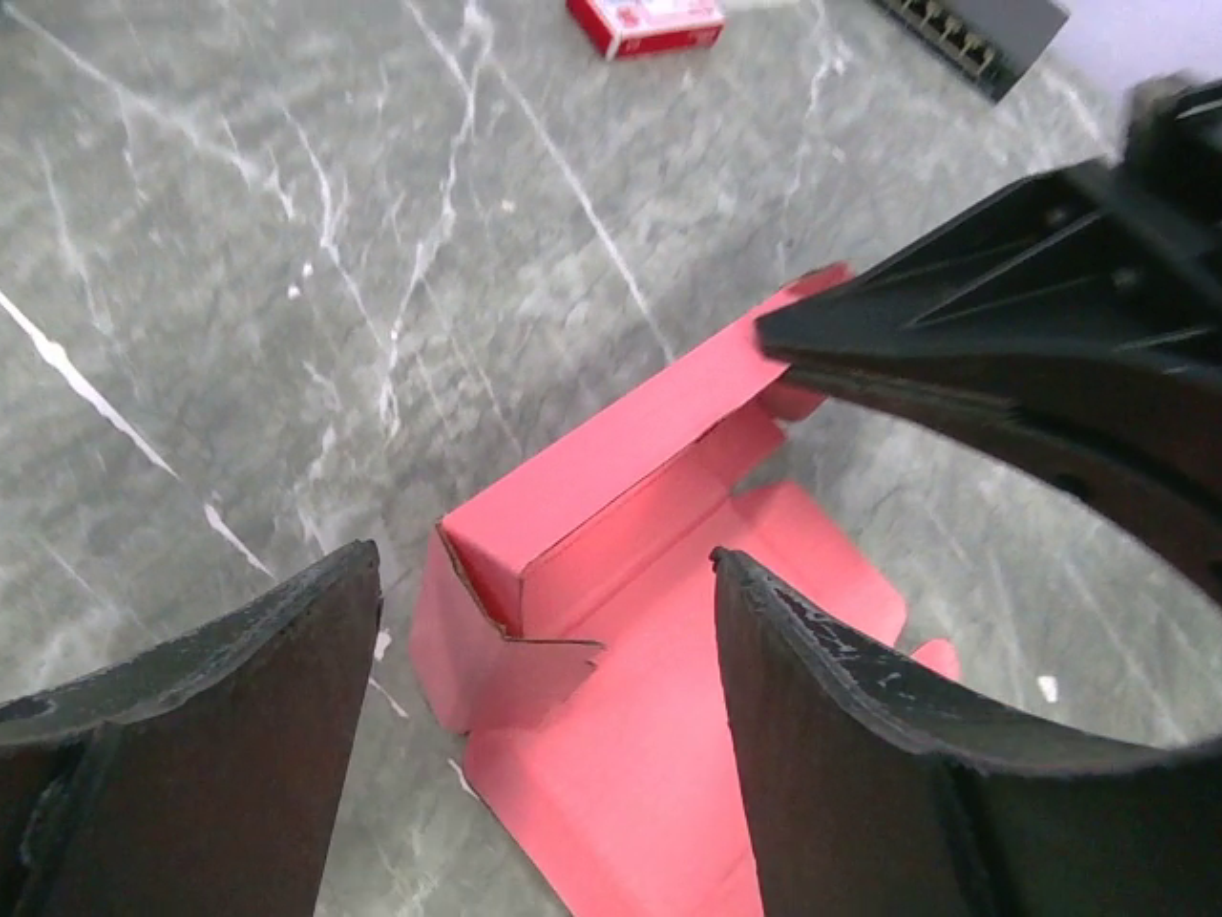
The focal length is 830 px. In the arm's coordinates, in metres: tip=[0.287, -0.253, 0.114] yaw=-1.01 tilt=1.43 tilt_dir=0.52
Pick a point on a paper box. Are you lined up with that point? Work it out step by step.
Paper box: pixel (566, 600)
Going straight down, the gripper lands at: (508, 610)
Gap right in the image ≈ 0.034 m
Gap up in the image ≈ 0.031 m
Image right, in the arm's axes = (cos(yaw), sin(yaw)) = (cos(-1.01), sin(-1.01)) = (0.532, -0.847)
Image up, in the arm's axes = (-sin(yaw), cos(yaw)) = (0.847, 0.532)
Move = gap right * image right + gap up * image up = 0.034 * (0.532, -0.847) + 0.031 * (0.847, 0.532) = (0.044, -0.012) m
New position = tip + move = (0.287, -0.253) + (0.044, -0.012) = (0.331, -0.265) m
Length of the move = sqrt(0.044^2 + (-0.012)^2) = 0.046 m
Lined up (within 0.02 m)? 0.046 >= 0.02, so no
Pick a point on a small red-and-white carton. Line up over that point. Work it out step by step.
Small red-and-white carton: pixel (650, 37)
Going straight down, the gripper lands at: (508, 610)
Gap right in the image ≈ 0.062 m
Gap up in the image ≈ 0.306 m
Image right, in the arm's axes = (cos(yaw), sin(yaw)) = (cos(-1.01), sin(-1.01)) = (0.532, -0.847)
Image up, in the arm's axes = (-sin(yaw), cos(yaw)) = (0.847, 0.532)
Move = gap right * image right + gap up * image up = 0.062 * (0.532, -0.847) + 0.306 * (0.847, 0.532) = (0.292, 0.110) m
New position = tip + move = (0.287, -0.253) + (0.292, 0.110) = (0.579, -0.143) m
Length of the move = sqrt(0.292^2 + 0.110^2) = 0.312 m
Already lined up (within 0.02 m)? 0.312 >= 0.02, so no
